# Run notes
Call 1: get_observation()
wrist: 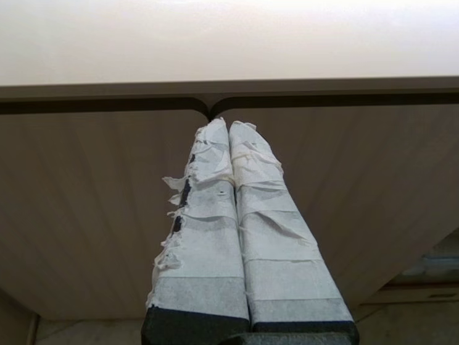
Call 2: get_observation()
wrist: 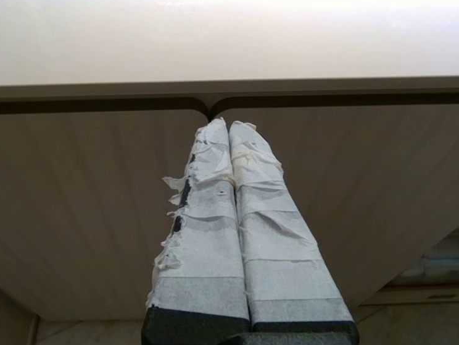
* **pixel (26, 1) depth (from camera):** 15.9 inches
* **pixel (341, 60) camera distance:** 15.2 inches
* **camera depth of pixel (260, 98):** 15.7 inches
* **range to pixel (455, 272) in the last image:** 42.2 inches
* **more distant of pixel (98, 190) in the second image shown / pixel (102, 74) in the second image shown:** pixel (98, 190) in the second image shown
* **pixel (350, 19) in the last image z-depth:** 16.6 inches
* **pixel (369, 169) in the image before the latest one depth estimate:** 20.1 inches
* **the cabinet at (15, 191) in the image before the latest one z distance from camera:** 19.2 inches
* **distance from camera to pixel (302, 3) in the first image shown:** 16.7 inches
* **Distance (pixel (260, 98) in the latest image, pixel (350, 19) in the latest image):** 5.1 inches
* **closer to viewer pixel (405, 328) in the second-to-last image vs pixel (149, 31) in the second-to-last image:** pixel (149, 31) in the second-to-last image
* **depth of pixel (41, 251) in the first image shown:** 25.9 inches
